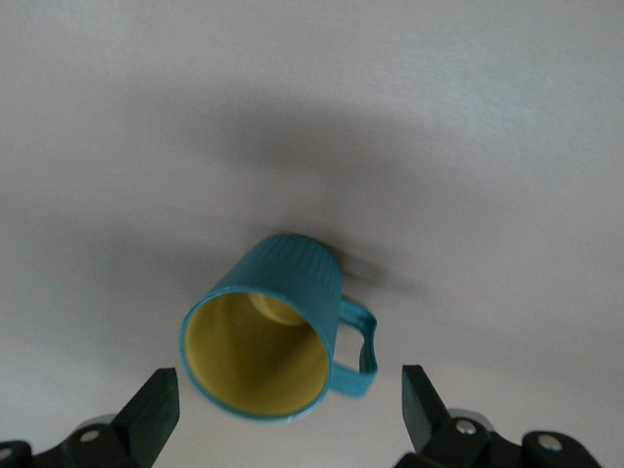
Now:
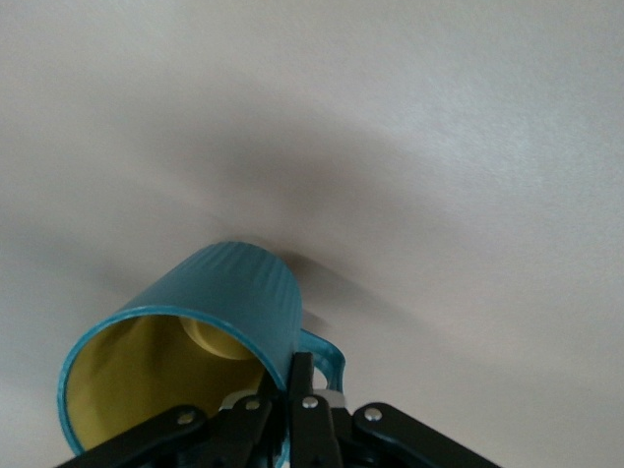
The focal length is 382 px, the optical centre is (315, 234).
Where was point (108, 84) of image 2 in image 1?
[90, 130]
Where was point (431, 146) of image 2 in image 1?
[354, 139]
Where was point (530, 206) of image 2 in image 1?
[445, 176]
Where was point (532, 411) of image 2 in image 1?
[483, 346]
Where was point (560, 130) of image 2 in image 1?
[456, 108]
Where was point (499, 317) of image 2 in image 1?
[438, 271]
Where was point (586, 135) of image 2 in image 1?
[478, 109]
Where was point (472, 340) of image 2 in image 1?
[420, 294]
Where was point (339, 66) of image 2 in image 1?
[266, 86]
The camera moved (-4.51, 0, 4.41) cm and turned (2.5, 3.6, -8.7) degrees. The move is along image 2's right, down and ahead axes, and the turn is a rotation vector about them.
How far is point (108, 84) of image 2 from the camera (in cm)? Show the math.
Match in image 1: (90, 130)
Lens distortion: small
Corrected for the turn = (90, 130) rotated by (-2.5, -3.6, 8.7) degrees = (78, 109)
Shift in x = 78 - 108 = -30 px
Pixels from centre = 78 - 315 = -237 px
Depth = (focal length * move right - pixels from centre * move ahead) / shift = (382 * (-4.51) - (-237) * 4.41) / (-30) = (-1722.82 - (-1045.17)) / (-30) = -677.65 / (-30) = 22.6 cm
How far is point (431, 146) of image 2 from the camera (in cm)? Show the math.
Match in image 1: (354, 139)
Lens distortion: small
Corrected for the turn = (354, 139) rotated by (-2.5, -3.6, 8.7) degrees = (342, 162)
Shift in x = 342 - 431 = -89 px
Pixels from centre = 342 - 315 = 27 px
Depth = (focal length * move right - pixels from centre * move ahead) / shift = (382 * (-4.51) - 27 * 4.41) / (-89) = (-1722.82 - 119.07) / (-89) = -1841.89 / (-89) = 20.7 cm
